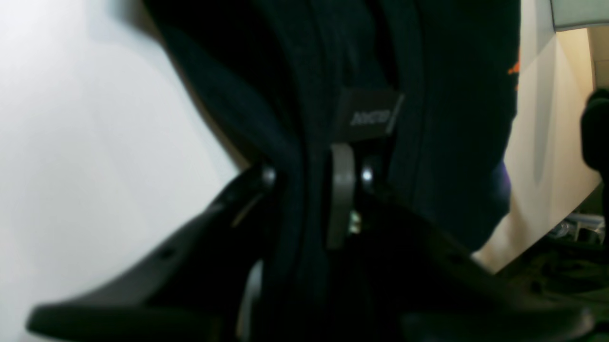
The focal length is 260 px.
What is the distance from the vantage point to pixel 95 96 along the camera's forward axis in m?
0.080

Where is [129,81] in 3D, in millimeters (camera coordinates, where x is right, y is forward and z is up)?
(-60, 85, 30)

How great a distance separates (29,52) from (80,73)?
0.038ft

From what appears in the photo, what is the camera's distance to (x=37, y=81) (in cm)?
7.2

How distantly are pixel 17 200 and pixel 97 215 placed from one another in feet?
0.062

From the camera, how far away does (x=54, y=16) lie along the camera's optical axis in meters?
0.073

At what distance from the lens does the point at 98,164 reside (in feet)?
0.265

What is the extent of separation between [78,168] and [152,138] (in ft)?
0.073

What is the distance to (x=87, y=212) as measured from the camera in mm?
79

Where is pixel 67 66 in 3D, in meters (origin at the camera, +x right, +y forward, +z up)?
(-0.072, 0.076, 0.032)

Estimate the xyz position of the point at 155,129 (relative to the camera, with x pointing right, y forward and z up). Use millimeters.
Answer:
(-54, 90, 15)

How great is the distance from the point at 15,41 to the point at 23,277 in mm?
66

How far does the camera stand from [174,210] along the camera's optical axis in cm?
9.3

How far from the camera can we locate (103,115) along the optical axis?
3.19 inches

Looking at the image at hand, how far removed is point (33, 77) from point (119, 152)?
1.12 inches

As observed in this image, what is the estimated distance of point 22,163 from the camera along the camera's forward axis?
0.070 meters

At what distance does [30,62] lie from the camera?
0.071 metres
